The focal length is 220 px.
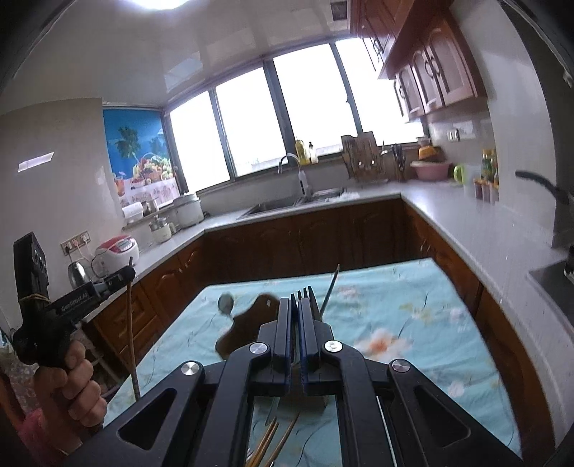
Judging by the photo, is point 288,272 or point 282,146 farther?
point 282,146

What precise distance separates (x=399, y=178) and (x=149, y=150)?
2415 mm

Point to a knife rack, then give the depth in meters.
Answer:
(361, 156), 1.503 meters

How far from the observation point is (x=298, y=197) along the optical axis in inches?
75.15

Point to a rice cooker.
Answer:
(116, 250)

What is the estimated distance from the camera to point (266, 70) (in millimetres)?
1657

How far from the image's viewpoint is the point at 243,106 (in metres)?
1.881

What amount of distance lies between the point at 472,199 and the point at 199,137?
8.195 ft

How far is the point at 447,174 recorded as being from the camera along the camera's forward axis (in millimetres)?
1296

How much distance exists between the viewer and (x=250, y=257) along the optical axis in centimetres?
162.4

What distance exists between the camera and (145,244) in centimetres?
159.3

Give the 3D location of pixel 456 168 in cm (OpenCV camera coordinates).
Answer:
(84.9, -39.8, 84.7)

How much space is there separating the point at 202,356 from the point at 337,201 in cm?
115.3

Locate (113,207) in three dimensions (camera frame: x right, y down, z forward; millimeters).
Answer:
(-1431, -314, 1327)

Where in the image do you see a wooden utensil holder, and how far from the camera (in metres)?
(247,323), 0.325 metres

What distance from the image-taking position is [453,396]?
0.674 feet

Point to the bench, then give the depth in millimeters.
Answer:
(412, 323), 386 millimeters

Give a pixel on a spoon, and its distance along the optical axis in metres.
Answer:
(225, 304), 0.326 metres

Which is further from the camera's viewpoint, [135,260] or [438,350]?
[135,260]

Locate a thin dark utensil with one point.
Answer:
(330,291)

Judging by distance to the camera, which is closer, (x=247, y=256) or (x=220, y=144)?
(x=247, y=256)

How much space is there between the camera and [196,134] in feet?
6.824

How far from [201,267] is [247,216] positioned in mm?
510
